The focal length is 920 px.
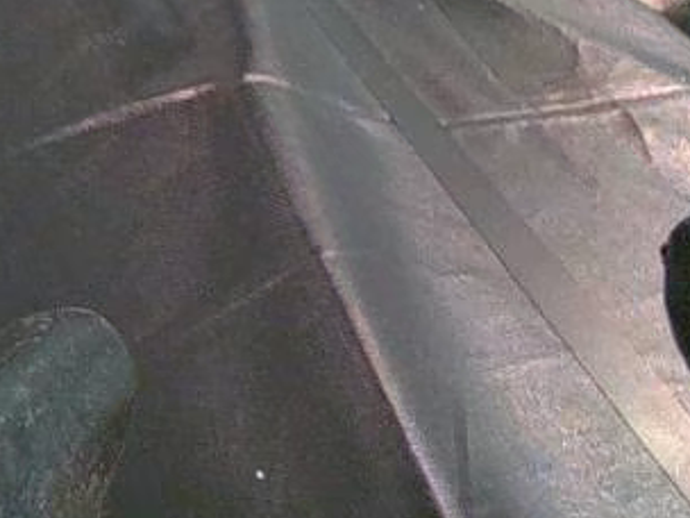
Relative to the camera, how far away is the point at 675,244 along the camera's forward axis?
10.3cm

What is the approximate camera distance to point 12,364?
7.9cm

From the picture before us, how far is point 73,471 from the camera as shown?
0.273ft

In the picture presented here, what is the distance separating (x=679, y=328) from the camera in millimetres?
101

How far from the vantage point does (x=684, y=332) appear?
10.1 centimetres
